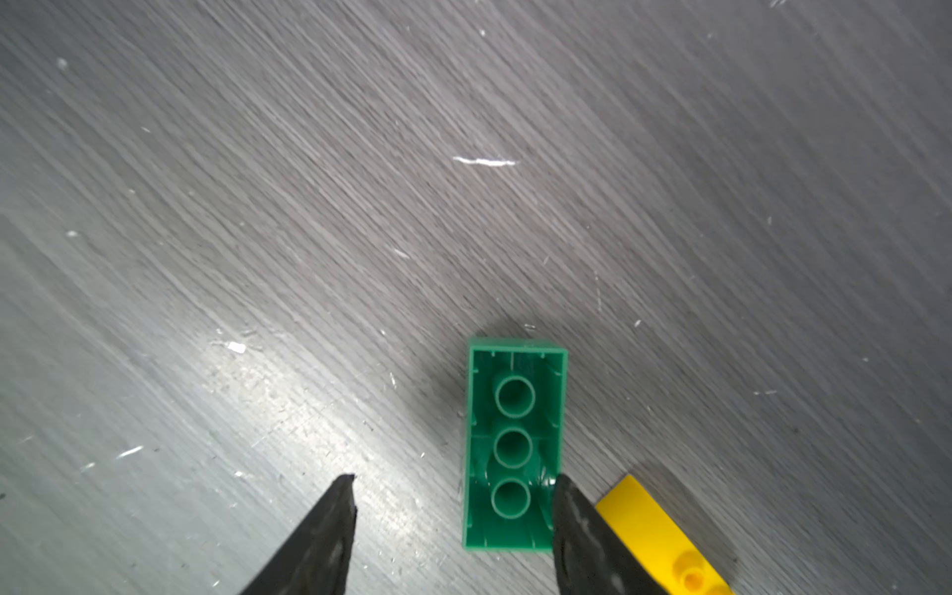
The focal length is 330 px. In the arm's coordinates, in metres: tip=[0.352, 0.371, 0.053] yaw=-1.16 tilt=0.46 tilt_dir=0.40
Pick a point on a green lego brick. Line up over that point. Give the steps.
Green lego brick: at (537, 370)
Where the gripper would land: (462, 462)
Offset right in the picture: about 0.027 m
Offset up in the picture: about 0.027 m
Picture right, in the arm's axes = (cos(yaw), sin(yaw)) = (cos(-1.16), sin(-1.16)) = (0.399, -0.917)
Picture up, in the arm's axes = (-sin(yaw), cos(yaw)) = (0.917, 0.399)
Move = offset right * picture right + offset up * picture up = 0.027 * (0.399, -0.917) + 0.027 * (0.917, 0.399) = (0.036, -0.014) m
New position = tip + move = (0.352, 0.371) + (0.036, -0.014) = (0.388, 0.357) m
Length of the move = sqrt(0.036^2 + (-0.014)^2) = 0.039 m
Already lined up (within 0.02 m)? 0.039 >= 0.02, so no
